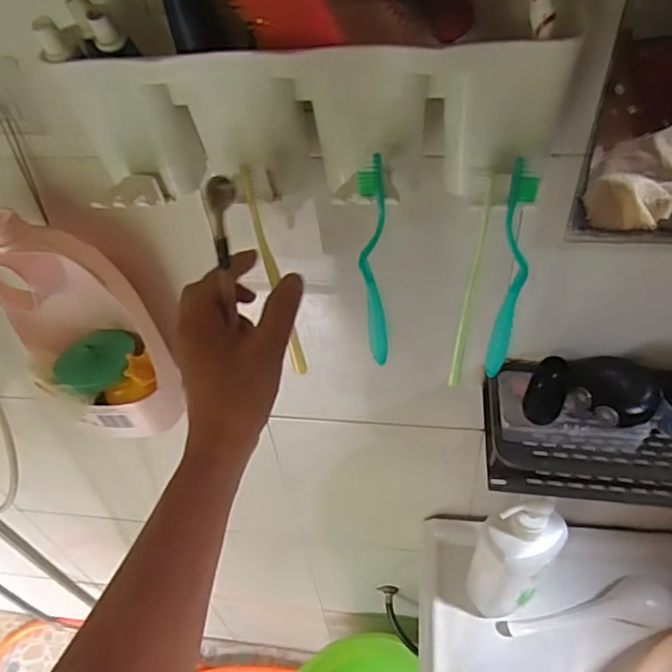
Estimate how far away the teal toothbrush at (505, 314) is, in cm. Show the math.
Opposite edges: (523, 160), (493, 378)
Actual size parallel to the image plane ≈ 14.4 cm
Size in the image = sqrt((523 - 493)^2 + (378 - 160)^2) = 220 px
Focal length ≈ 560 px
Depth = focal length * actual size / size in the image = 560 * 14.4 / 220 = 36.7 cm
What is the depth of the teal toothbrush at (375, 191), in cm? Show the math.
Opposite edges: (374, 153), (378, 364)
Actual size parallel to the image plane ≈ 14.4 cm
Size in the image = sqrt((378 - 374)^2 + (364 - 153)^2) = 211 px
Depth = focal length * actual size / size in the image = 560 * 14.4 / 211 = 38.2 cm
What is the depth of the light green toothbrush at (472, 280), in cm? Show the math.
Opposite edges: (492, 174), (451, 386)
Actual size parallel to the image plane ≈ 14.5 cm
Size in the image = sqrt((492 - 451)^2 + (386 - 174)^2) = 216 px
Depth = focal length * actual size / size in the image = 560 * 14.5 / 216 = 37.6 cm
